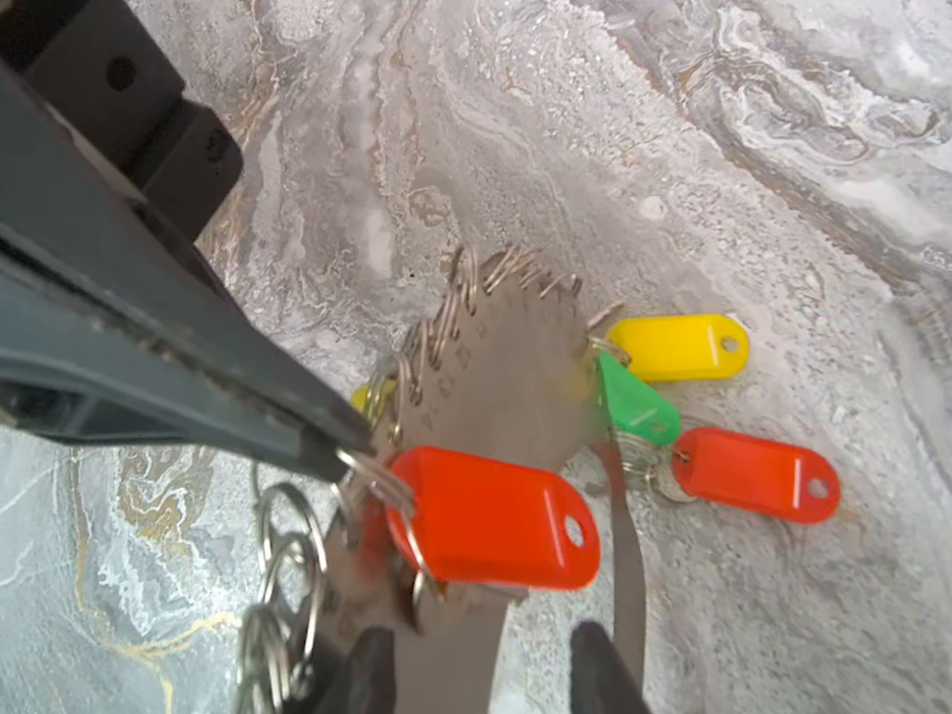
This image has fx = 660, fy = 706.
Does the left side of the frame lie nearer to the yellow-tagged key @ (681, 344) than the right side does?
Answer:
no
Looking from the camera, should the label 'the red-tagged key @ (500, 523) is on the left of the yellow-tagged key @ (681, 344)' be rejected?
Answer:
no
Which of the yellow-tagged key @ (681, 344) or the red-tagged key @ (500, 523) has the larger y coordinate if y increases downward in the image?
Answer:
the red-tagged key
Taking the top-left corner as the origin, which would have the maximum y pixel coordinate, the red-tagged key @ (500, 523) or the yellow-tagged key @ (681, 344)?
Answer:
the red-tagged key
Is the claim 'the green tag @ (642, 413) is nearer the camera than the red-tagged key @ (500, 523)' false?
Answer:
yes
